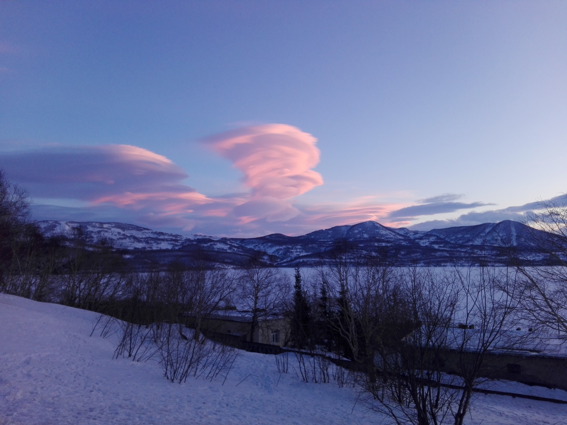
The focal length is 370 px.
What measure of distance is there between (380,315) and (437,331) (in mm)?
6262

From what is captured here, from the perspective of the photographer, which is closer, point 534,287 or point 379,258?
point 534,287

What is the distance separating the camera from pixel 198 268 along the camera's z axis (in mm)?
27062

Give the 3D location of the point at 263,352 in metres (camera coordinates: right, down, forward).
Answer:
(-1.55, 11.01, 29.48)

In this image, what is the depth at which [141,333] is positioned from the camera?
18391 mm

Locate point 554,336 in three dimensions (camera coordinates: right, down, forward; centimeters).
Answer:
(1718, 789, 2378)

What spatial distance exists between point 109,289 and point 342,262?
24.7m

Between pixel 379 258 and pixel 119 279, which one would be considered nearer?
pixel 379 258

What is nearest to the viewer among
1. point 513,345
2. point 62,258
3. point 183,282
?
point 513,345

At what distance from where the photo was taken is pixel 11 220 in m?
26.4

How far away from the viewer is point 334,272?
21.8m

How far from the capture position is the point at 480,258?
37.3 feet

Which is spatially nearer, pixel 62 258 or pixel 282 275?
pixel 62 258

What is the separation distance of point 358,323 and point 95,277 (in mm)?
25743

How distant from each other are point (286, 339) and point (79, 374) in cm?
2513

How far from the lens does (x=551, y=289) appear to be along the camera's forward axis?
61.0 ft

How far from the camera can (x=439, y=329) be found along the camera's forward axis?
32.5ft

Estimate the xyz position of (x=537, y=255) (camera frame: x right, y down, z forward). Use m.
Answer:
(13.15, 2.21, 19.39)

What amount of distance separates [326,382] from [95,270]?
26.3 metres

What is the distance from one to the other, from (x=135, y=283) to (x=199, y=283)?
18.0m

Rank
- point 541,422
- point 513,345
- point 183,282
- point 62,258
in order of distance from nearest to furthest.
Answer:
point 513,345, point 541,422, point 183,282, point 62,258

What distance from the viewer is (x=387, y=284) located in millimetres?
17656

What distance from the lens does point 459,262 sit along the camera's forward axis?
1463cm
